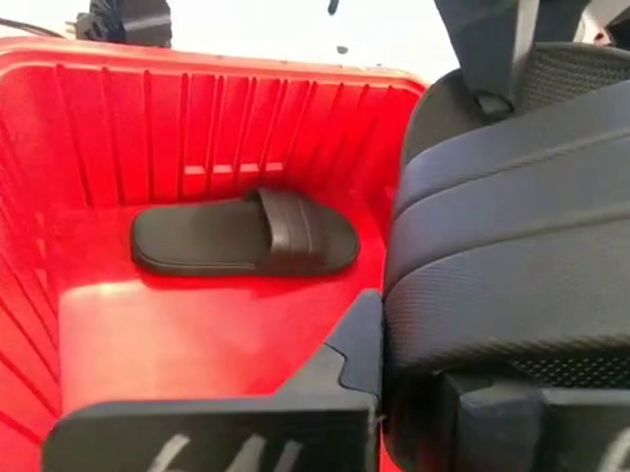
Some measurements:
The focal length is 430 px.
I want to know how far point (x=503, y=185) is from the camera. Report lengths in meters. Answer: about 0.080 m
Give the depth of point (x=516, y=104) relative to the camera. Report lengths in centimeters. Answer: about 10.5 cm
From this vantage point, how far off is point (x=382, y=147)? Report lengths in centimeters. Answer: about 54.9 cm
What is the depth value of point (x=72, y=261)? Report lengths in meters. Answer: about 0.472 m
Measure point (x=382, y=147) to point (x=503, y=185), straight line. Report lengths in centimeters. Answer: about 48.3 cm
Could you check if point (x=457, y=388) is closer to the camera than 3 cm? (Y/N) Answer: N
